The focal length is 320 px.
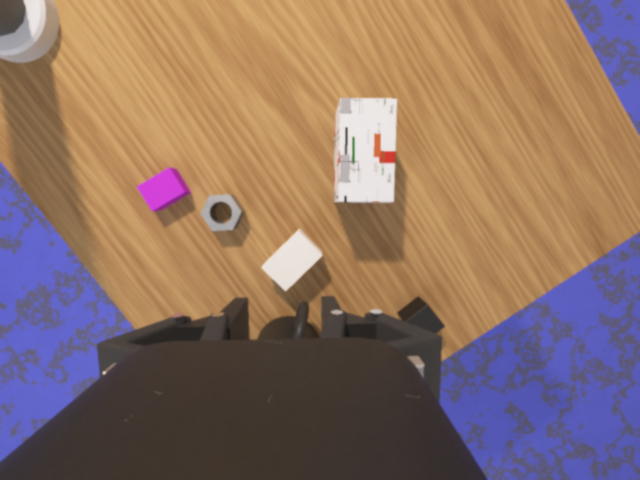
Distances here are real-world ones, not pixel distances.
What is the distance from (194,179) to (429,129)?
273 millimetres

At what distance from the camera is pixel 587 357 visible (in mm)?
1333

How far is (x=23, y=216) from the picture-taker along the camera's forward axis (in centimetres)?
121.4

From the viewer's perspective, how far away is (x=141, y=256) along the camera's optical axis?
0.37 metres

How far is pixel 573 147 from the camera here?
0.37 meters

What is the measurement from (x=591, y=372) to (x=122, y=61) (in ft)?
6.04

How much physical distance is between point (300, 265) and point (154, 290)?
180 millimetres

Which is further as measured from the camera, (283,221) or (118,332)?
(118,332)

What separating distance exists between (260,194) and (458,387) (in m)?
1.34

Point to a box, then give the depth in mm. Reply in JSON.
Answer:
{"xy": [365, 150], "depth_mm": 297}

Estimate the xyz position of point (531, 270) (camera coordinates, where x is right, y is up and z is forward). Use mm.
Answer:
(254, -37, 384)

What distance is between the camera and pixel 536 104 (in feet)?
1.19

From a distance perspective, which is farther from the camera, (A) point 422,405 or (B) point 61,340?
(B) point 61,340

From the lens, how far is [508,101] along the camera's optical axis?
1.183 ft

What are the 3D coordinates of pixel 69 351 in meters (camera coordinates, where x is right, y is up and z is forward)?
(-1.003, -0.447, 1.279)

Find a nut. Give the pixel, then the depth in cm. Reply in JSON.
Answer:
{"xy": [212, 214], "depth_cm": 35.6}

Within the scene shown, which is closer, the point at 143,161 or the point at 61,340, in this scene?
the point at 143,161

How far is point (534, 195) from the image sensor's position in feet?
1.23

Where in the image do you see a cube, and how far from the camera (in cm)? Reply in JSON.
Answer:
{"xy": [421, 315], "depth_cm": 35.2}

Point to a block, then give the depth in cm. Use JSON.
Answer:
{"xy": [292, 260], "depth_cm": 34.1}

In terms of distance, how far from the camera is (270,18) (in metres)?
0.34
